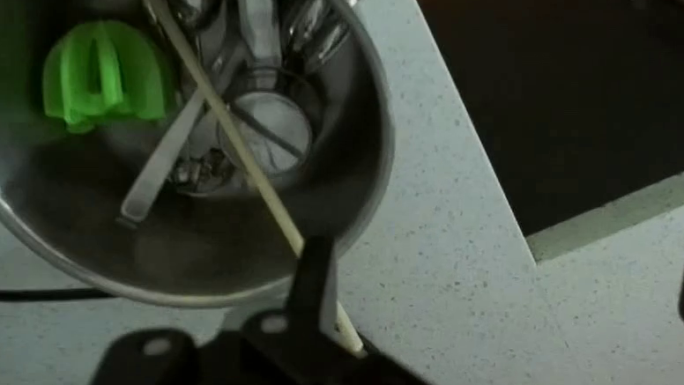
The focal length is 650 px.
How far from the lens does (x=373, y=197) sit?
0.29 m

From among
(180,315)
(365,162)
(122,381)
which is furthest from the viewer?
(180,315)

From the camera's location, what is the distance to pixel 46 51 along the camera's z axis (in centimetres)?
31.0

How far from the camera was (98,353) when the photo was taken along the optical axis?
44.2 centimetres

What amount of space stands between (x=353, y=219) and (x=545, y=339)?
0.772 feet

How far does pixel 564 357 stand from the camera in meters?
0.47

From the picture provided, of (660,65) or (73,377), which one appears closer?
(73,377)

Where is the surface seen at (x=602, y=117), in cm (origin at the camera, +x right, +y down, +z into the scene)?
(22.5, -6.5, 54.5)

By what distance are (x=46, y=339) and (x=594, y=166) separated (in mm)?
412

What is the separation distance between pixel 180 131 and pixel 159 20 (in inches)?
2.19

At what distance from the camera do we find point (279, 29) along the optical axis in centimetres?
31.5

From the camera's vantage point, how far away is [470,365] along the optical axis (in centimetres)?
46.8

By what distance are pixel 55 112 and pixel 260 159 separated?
3.71 inches

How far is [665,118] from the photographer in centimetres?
50.0

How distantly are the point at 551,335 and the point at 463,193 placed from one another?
13.7 cm

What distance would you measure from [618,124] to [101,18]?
1.321 ft

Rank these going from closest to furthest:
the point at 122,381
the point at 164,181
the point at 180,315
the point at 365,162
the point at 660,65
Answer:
1. the point at 122,381
2. the point at 365,162
3. the point at 164,181
4. the point at 180,315
5. the point at 660,65

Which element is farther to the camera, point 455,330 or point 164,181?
point 455,330

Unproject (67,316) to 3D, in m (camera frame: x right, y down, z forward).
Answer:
(-0.175, 0.080, 0.427)

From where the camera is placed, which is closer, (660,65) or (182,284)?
(182,284)

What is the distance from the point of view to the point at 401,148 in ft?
1.27

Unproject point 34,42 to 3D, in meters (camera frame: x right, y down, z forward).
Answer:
(-0.135, -0.066, 0.295)

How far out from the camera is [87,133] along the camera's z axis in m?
0.34
